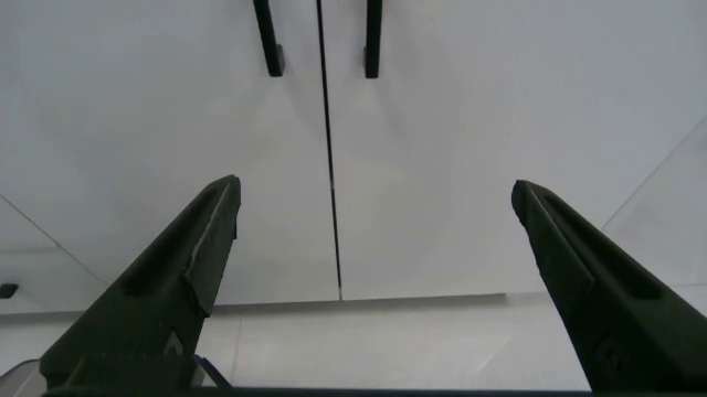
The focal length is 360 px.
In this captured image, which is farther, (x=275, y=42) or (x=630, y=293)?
(x=275, y=42)

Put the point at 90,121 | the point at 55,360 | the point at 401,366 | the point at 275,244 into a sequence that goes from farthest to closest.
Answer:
1. the point at 401,366
2. the point at 275,244
3. the point at 90,121
4. the point at 55,360

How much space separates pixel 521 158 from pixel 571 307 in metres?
0.35

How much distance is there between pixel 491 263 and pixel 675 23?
36.6cm

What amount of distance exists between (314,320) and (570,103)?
584mm

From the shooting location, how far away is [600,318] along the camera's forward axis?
0.08 meters

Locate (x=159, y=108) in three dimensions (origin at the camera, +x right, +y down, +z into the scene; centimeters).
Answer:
(-19.2, -8.9, 36.0)

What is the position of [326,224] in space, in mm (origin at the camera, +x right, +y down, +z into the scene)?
(-34, 36, 486)

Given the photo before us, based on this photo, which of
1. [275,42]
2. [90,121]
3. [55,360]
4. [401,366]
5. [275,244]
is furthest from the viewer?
[401,366]

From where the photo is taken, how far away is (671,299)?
74 mm

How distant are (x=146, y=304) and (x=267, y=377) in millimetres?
684

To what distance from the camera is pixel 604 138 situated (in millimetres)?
387

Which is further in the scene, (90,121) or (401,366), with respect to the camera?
(401,366)

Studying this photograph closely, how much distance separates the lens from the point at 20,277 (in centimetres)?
62.6

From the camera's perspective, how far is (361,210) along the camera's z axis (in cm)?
46.4

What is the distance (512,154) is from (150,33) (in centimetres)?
37.3

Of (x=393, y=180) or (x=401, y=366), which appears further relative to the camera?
(x=401, y=366)

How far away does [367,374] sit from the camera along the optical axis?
0.67 m

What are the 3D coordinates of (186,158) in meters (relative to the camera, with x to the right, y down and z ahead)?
(-0.188, -0.045, 0.410)

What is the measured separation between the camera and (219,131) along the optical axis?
380mm

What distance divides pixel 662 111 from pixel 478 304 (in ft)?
1.60

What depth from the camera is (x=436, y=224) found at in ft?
1.61

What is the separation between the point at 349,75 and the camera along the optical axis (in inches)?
12.97
